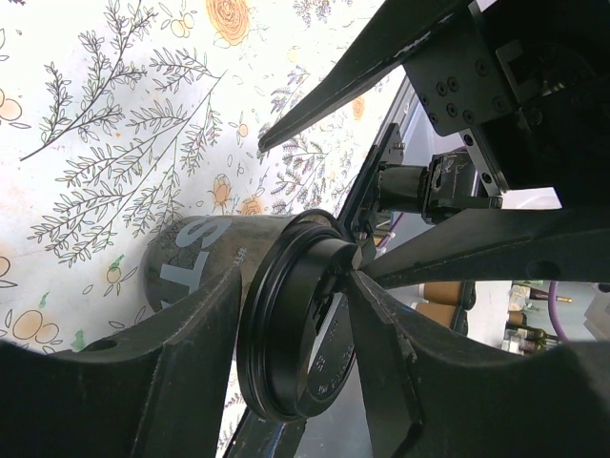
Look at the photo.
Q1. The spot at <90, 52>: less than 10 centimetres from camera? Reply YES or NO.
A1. NO

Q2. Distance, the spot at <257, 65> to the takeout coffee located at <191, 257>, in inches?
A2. 6.4 inches

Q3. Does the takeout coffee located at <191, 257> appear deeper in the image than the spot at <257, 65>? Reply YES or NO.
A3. NO

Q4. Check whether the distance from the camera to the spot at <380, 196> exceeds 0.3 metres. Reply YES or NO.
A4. YES

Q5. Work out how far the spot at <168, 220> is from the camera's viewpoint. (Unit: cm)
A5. 22.1 centimetres

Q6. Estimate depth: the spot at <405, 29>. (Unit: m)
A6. 0.118 metres

